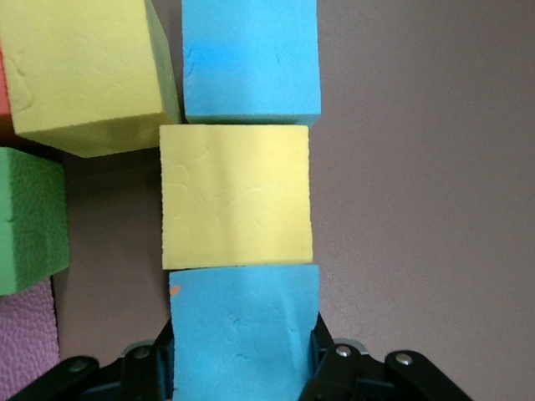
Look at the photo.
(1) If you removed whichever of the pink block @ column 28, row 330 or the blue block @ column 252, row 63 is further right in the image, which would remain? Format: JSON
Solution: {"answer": "the pink block"}
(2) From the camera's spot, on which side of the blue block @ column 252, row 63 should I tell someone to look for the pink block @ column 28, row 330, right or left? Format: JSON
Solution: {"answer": "left"}
